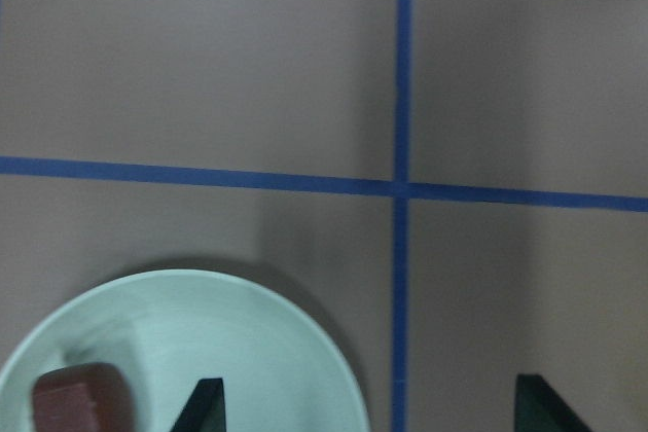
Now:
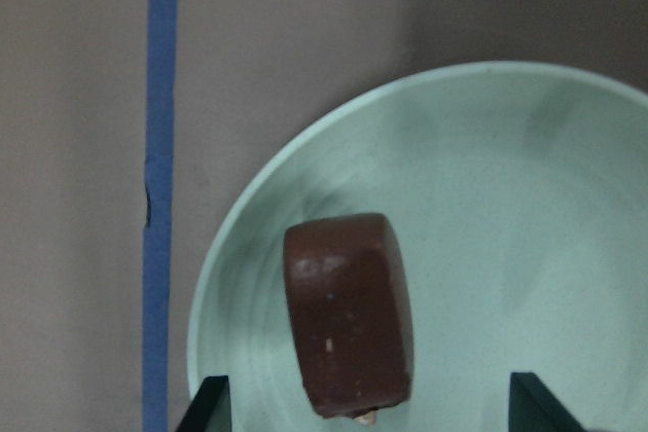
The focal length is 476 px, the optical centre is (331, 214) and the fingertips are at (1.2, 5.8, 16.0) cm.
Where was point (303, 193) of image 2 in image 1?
[64, 350]
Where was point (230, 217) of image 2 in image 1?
[6, 370]
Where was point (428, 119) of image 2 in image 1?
[146, 301]
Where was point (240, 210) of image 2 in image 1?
[12, 365]
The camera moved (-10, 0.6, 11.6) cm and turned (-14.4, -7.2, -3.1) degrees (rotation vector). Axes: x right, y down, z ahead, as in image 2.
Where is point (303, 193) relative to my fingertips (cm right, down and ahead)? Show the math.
Same point in image 1: (64, 350)
Lens distortion: small
With the camera's turn undone = (64, 350) rotated by (14.4, 7.2, 3.1) degrees = (142, 211)
Shift in x = 142 - 303 = -161 px
Pixels from centre = 142 - 331 = -189 px
Depth = (focal length * move right - pixels from centre * move ahead) / shift = (476 * (-10) - (-189) * 11.6) / (-161) = (-4760 - (-2192.4)) / (-161) = -2567.6 / (-161) = 15.9 cm
Right of the camera = (x - centre x) * depth / focal length = (303 - 331) * 15.9 / 476 = -0.9 cm
Down from the camera = (y - centre y) * depth / focal length = (193 - 214) * 15.9 / 476 = -0.7 cm
From the fingertips = (right, down, depth) - fingertips = (-0.9, -0.7, 15.9) - (1.2, 5.8, 16.0) = (-2.1, -6.5, -0.1) cm
Would closing now pinch that exact spot? no
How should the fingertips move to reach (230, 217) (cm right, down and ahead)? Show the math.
Same point in image 1: (6, 370)
Lens distortion: small
With the camera's turn undone = (6, 370) rotated by (14.4, 7.2, 3.1) degrees = (94, 225)
Shift in x = 94 - 230 = -136 px
Pixels from centre = 94 - 331 = -237 px
Depth = (focal length * move right - pixels from centre * move ahead) / shift = (476 * (-10) - (-237) * 11.6) / (-136) = (-4760 - (-2749.2)) / (-136) = -2010.8 / (-136) = 14.8 cm
Right of the camera = (x - centre x) * depth / focal length = (230 - 331) * 14.8 / 476 = -3.1 cm
Down from the camera = (y - centre y) * depth / focal length = (217 - 214) * 14.8 / 476 = 0.1 cm
From the fingertips = (right, down, depth) - fingertips = (-3.1, 0.1, 14.8) - (1.2, 5.8, 16.0) = (-4.3, -5.7, -1.2) cm
Would closing now pinch that exact spot? no
